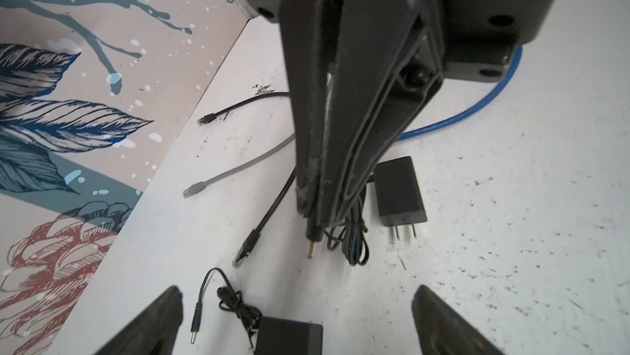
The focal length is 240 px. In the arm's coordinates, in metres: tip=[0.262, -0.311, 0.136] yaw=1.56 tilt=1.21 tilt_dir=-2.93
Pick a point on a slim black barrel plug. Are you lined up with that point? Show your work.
Slim black barrel plug: at (312, 237)
Where the gripper would land if lowered straight down: (377, 328)
Gap right in the picture ≈ 0.011 m, ignoring height (the point only appears left of the landing spot because of the viewpoint)
Gap up in the picture ≈ 0.020 m
Picture right, in the arm's axes = (cos(yaw), sin(yaw)) = (cos(1.56), sin(1.56)) = (0.011, 1.000)
Picture up, in the arm's axes = (-sin(yaw), cos(yaw)) = (-1.000, 0.011)
Move = gap right · picture right + gap up · picture up = 0.011 · (0.011, 1.000) + 0.020 · (-1.000, 0.011) = (-0.020, 0.011) m
Goal = tip + move = (0.262, -0.311) + (-0.020, 0.011) = (0.242, -0.300) m
Length of the move = √((-0.020)² + 0.011²) = 0.023 m
Lined up (within 0.02 m)? 0.023 ≥ 0.02, so no
